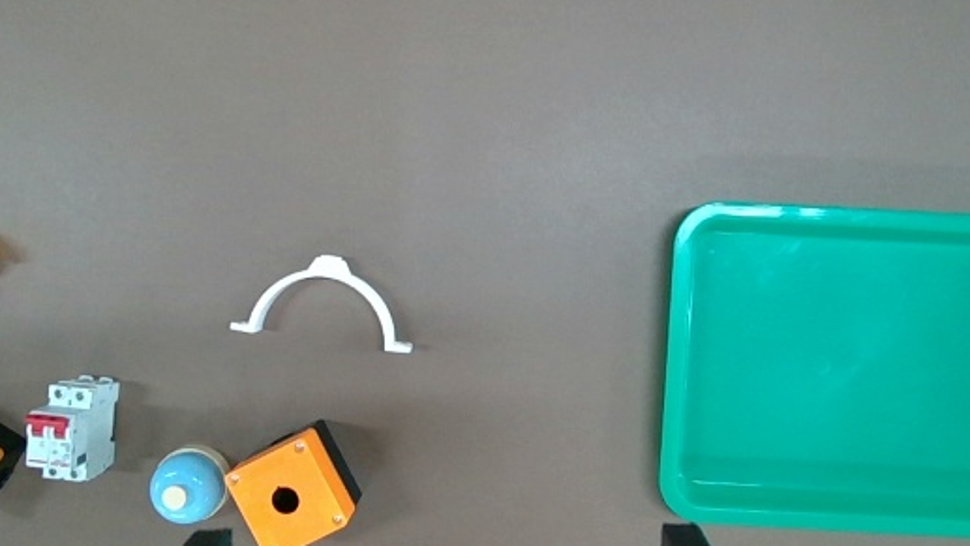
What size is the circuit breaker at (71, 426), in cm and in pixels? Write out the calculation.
Actual size ~ 7.8 cm
Edge pixels: (68, 479), (74, 379)
Size in pixels = sqrt((74 - 68)**2 + (479 - 379)**2) = 100 px
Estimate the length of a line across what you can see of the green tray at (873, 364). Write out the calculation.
Actual size ~ 26.2 cm
Edge pixels: (864, 530), (881, 210)
Size in pixels = sqrt((881 - 864)**2 + (530 - 210)**2) = 320 px
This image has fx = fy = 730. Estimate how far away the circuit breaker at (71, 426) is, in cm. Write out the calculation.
Distance from the camera = focal length * actual size / size in pixels = 730 * 7.8 / 100 = 56.9 cm
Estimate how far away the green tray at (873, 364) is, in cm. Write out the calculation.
Distance from the camera = focal length * actual size / size in pixels = 730 * 26.2 / 320 = 59.8 cm
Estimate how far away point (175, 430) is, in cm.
62.6
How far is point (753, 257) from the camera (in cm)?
60.6
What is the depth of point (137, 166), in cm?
61.5
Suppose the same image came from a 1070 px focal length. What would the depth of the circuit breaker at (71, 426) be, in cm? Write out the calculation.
Distance from the camera = focal length * actual size / size in pixels = 1070 * 7.8 / 100 = 83.5 cm
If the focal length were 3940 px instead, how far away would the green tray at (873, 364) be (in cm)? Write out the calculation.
Distance from the camera = focal length * actual size / size in pixels = 3940 * 26.2 / 320 = 322.6 cm
